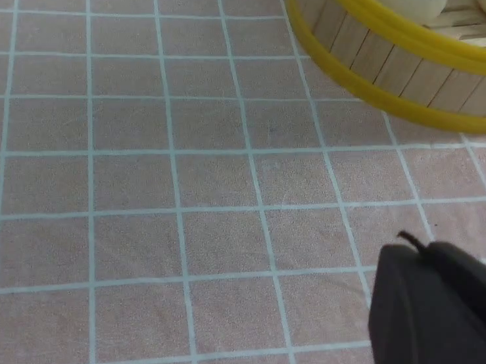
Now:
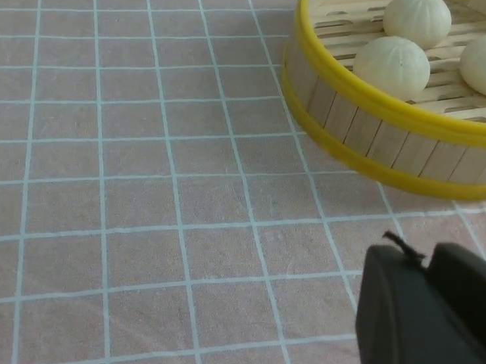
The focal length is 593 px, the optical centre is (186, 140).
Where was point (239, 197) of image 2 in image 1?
[235, 122]
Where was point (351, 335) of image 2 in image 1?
[346, 268]
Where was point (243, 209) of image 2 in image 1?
[239, 136]
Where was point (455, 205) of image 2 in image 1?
[463, 138]
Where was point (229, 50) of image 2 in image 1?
out of view
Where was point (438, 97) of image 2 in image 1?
[453, 23]
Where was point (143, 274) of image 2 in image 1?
[130, 198]
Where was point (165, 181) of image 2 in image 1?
[157, 103]
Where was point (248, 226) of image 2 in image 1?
[244, 153]
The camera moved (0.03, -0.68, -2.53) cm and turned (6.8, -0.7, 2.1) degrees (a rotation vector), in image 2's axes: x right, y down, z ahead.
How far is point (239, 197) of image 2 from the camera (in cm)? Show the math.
In image 1: (235, 122)
Lens distortion: small
With the camera's turn undone = (235, 122) rotated by (-6.8, 0.7, -2.1) degrees = (243, 191)
Parallax in y = 191 - 197 = -6 px, too small to triangulate
Depth by eye ≈ 39.3 cm
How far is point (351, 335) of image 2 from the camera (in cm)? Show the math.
In image 1: (346, 268)
Lens distortion: small
With the camera's turn undone = (346, 268) rotated by (-6.8, 0.7, -2.1) degrees = (365, 338)
Parallax in x = 365 - 351 = 14 px
Pixels from centre = 365 - 186 = 179 px
Depth = (focal length * move right - pixels from centre * move ahead) / parallax = (593 * 0.03 - 179 * (-2.53)) / 14 = (17.79 - (-452.87)) / 14 = 470.66 / 14 = 33.6 cm
